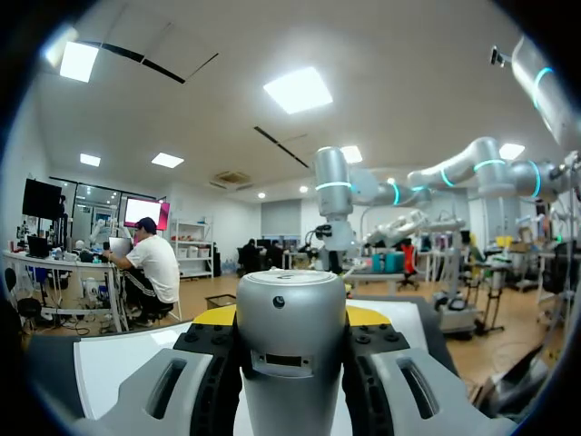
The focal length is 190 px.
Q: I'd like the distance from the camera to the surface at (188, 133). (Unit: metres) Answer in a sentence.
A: In camera coordinates, the surface at (188, 133) has a depth of 2.43 m.
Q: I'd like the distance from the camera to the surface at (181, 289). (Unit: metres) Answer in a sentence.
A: In camera coordinates, the surface at (181, 289) has a depth of 3.25 m.
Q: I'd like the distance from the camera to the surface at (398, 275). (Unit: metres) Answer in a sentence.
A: In camera coordinates, the surface at (398, 275) has a depth of 1.39 m.
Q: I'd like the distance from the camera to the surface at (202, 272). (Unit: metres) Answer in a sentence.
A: In camera coordinates, the surface at (202, 272) has a depth of 4.54 m.
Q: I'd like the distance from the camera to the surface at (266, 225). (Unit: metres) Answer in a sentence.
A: In camera coordinates, the surface at (266, 225) has a depth of 6.07 m.
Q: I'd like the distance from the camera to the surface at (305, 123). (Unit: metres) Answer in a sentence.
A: In camera coordinates, the surface at (305, 123) has a depth of 2.43 m.
